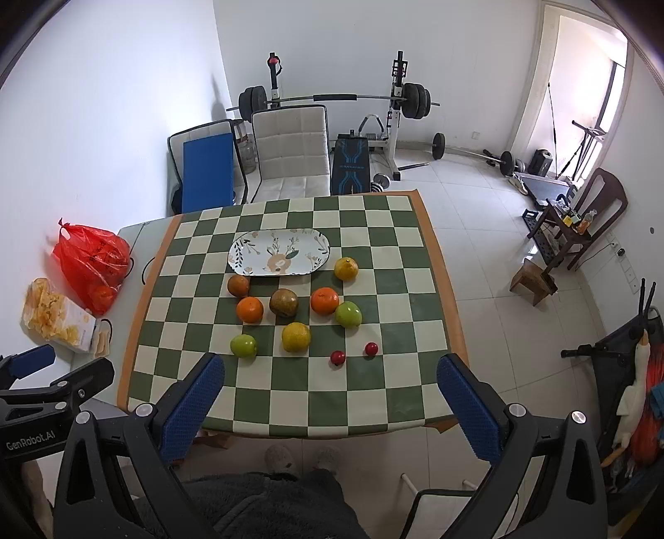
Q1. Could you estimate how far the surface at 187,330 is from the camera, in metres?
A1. 0.57 m.

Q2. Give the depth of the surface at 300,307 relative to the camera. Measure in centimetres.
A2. The camera is 60 cm from the surface at 300,307.

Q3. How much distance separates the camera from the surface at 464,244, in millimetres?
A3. The camera is 1632 mm from the surface at 464,244.

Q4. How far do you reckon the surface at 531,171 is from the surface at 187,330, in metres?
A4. Roughly 3.62 m in a straight line.

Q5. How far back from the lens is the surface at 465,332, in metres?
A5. 1.28 m.

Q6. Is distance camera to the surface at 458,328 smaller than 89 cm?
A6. yes

